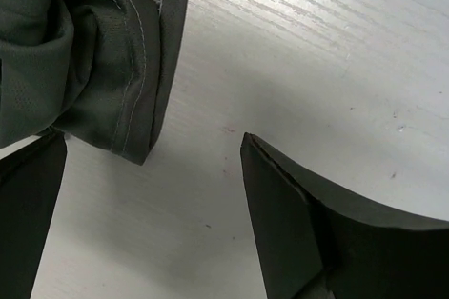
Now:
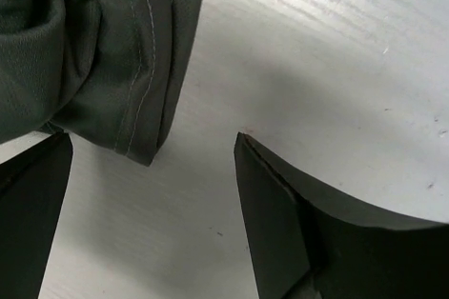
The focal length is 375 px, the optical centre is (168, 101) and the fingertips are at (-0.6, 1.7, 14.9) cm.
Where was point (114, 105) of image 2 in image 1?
[110, 109]
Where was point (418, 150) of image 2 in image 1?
[380, 144]
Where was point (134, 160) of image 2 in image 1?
[129, 159]
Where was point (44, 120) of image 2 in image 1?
[48, 123]
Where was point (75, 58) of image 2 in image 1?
[76, 67]
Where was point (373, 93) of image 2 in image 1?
[339, 94]
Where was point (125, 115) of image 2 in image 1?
[120, 118]
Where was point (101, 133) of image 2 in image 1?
[98, 135]
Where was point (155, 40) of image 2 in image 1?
[146, 51]
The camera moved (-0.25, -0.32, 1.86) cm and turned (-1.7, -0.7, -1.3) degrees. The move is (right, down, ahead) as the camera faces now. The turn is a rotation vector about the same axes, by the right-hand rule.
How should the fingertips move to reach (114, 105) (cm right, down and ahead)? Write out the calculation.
Same point in image 1: (110, 109)
Lens distortion: small
Corrected for the turn = (110, 109) rotated by (1.7, 0.7, 1.3) degrees = (115, 97)
Shift in y = 97 - 105 = -8 px, too small to triangulate
Estimated depth ≈ 15.3 cm
Right of the camera = (x - centre x) · depth / focal length = (114 - 168) · 15.3 / 375 = -2.2 cm
Down from the camera = (y - centre y) · depth / focal length = (105 - 101) · 15.3 / 375 = 0.2 cm
From the fingertips = (right, down, depth) - fingertips = (-2.2, 0.2, 15.3) - (-0.6, 1.7, 14.9) = (-1.6, -1.5, 0.4) cm
Is that point where the fingertips would close? maybe
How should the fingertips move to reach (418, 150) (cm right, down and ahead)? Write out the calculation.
Same point in image 1: (380, 144)
Lens distortion: small
Corrected for the turn = (380, 144) rotated by (1.7, 0.7, 1.3) degrees = (384, 138)
Shift in x = 384 - 418 = -34 px
Pixels from centre = 384 - 168 = 216 px
Depth = (focal length · move right - pixels from centre · move ahead) / shift = (375 · (-0.25) - 216 · 1.86) / (-34) = (-93.75 - 401.76) / (-34) = -495.51 / (-34) = 14.6 cm
Right of the camera ≈ 9.9 cm
Down from the camera ≈ 1.9 cm
From the fingertips = (right, down, depth) - fingertips = (9.9, 1.9, 14.6) - (-0.6, 1.7, 14.9) = (10.5, 0.2, -0.3) cm
Is that point where the fingertips would close? no
